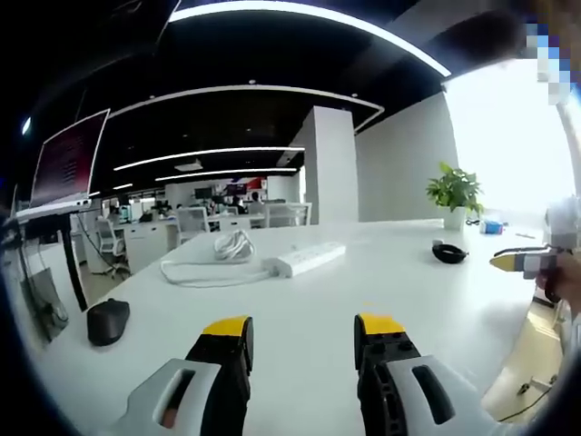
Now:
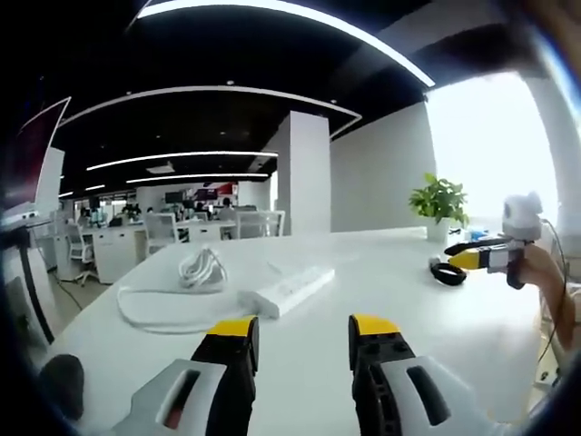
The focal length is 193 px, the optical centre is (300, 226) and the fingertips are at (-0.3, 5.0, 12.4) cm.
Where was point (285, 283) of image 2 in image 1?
[301, 253]
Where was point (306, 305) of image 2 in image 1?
[318, 271]
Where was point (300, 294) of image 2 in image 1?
[312, 262]
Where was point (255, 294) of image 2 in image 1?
[276, 260]
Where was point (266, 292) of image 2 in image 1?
[284, 257]
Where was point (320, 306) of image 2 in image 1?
[331, 275]
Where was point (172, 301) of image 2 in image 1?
[208, 268]
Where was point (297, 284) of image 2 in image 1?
[311, 254]
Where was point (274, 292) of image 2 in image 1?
[291, 257]
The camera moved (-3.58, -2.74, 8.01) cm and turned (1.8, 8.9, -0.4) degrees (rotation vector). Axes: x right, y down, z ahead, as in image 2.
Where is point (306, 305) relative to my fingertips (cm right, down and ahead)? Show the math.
In image 1: (318, 271)
Lens distortion: too large to triangulate
Estimated depth ≈ 29.1 cm
Right of the camera ≈ 0.9 cm
Down from the camera ≈ 12.7 cm
Offset = (right, down, depth) − fingertips = (0.9, 12.7, 29.1) − (-0.3, 5.0, 12.4) = (1.2, 7.7, 16.7) cm
Between the fingers? no
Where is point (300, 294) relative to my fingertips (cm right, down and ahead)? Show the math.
In image 1: (312, 262)
Lens distortion: too large to triangulate
Estimated depth ≈ 30.1 cm
Right of the camera ≈ -0.1 cm
Down from the camera ≈ 11.1 cm
Offset = (right, down, depth) − fingertips = (-0.1, 11.1, 30.1) − (-0.3, 5.0, 12.4) = (0.2, 6.1, 17.7) cm
Between the fingers? no
